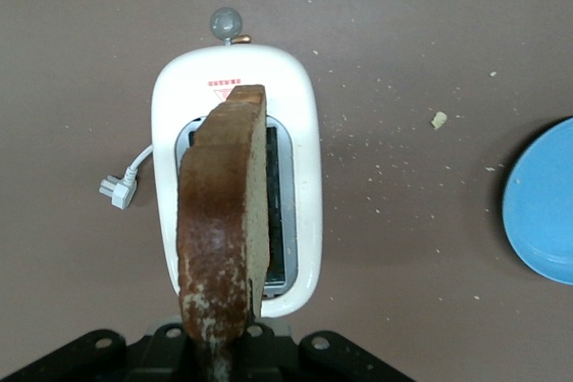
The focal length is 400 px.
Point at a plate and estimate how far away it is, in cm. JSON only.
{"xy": [537, 200], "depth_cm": 44.8}
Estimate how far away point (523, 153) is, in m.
0.425
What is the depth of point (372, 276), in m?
0.482
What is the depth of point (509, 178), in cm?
43.0
